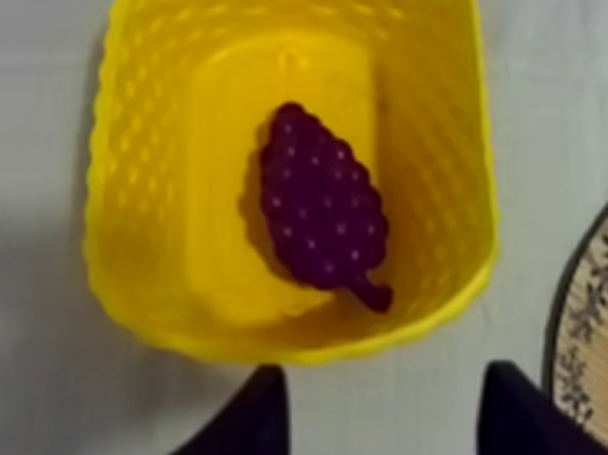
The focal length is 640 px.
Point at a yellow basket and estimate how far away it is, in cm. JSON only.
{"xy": [315, 14], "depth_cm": 40.1}
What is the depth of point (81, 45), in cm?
40.8
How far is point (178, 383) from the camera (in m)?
0.37
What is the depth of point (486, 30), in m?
0.44
